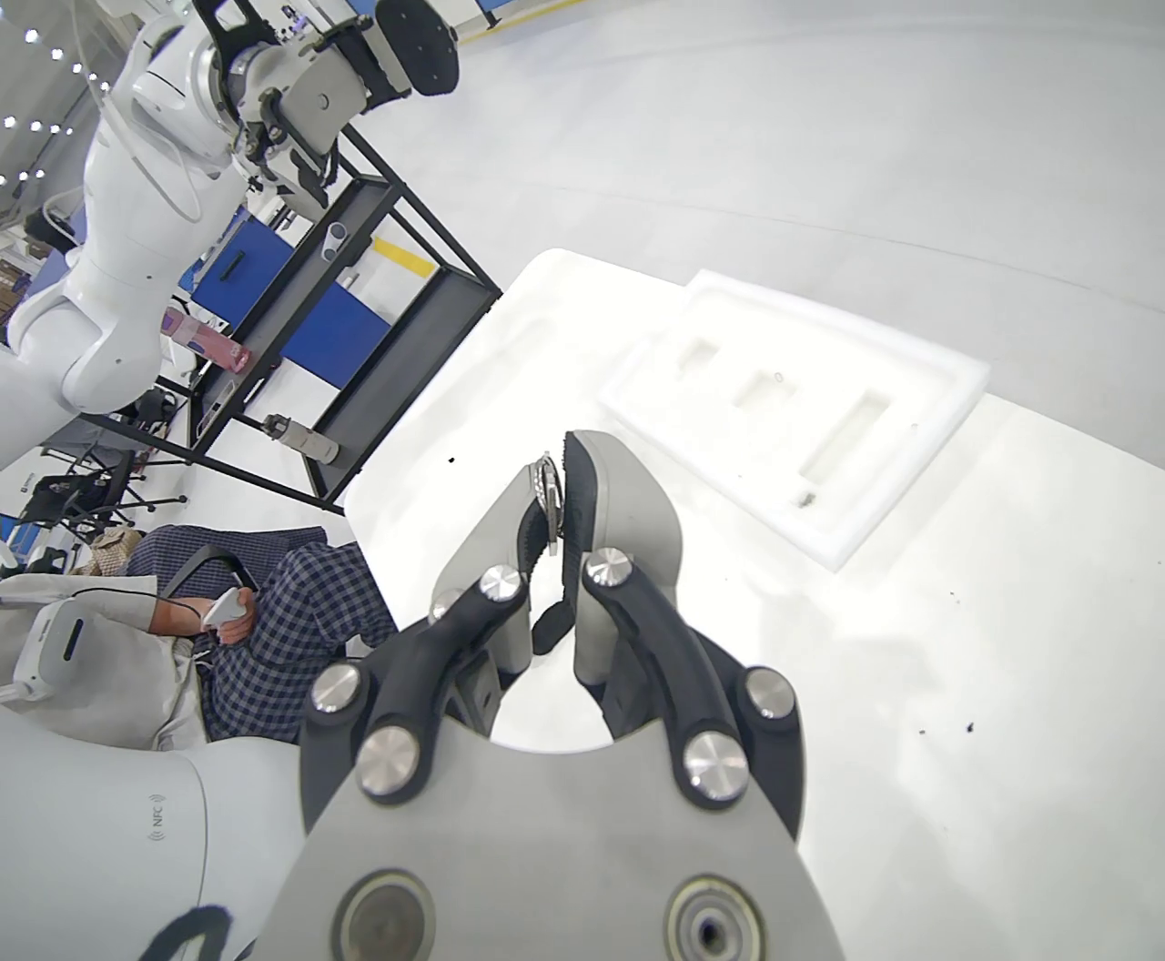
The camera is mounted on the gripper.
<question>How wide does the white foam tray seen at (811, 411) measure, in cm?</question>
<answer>21.0</answer>
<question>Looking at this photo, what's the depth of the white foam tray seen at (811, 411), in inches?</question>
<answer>15.5</answer>
